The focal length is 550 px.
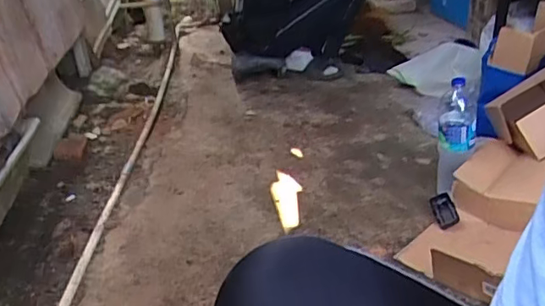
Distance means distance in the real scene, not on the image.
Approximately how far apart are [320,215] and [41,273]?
0.63m

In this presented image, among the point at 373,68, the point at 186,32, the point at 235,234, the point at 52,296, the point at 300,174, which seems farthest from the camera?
the point at 186,32

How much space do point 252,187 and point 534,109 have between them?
672 millimetres

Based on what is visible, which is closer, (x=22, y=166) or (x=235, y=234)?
(x=235, y=234)

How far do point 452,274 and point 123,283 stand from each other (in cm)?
65.6

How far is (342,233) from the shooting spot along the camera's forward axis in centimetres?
121.0

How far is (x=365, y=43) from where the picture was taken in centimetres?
209.9

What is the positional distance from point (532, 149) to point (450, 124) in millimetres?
172

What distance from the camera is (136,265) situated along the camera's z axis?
1184mm

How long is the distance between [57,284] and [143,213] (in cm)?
26.8

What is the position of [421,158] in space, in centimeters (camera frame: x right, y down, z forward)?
(39.4, 1.5, 146.0)

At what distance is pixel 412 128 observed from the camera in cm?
159.3

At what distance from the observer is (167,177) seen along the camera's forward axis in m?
1.48

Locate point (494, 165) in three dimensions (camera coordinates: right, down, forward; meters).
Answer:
(0.488, 0.027, 1.206)

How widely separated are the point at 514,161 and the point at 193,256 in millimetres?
733

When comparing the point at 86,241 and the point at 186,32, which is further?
the point at 186,32

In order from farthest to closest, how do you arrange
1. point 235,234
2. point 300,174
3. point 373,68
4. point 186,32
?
point 186,32, point 373,68, point 300,174, point 235,234

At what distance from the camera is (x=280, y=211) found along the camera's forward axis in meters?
1.31

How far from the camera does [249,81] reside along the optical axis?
1.93m

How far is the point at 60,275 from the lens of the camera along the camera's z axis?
1.17 m

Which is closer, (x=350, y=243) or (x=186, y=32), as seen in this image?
(x=350, y=243)

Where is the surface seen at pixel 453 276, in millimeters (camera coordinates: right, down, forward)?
(337, 231, 1024)

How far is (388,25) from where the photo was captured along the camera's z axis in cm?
221.9
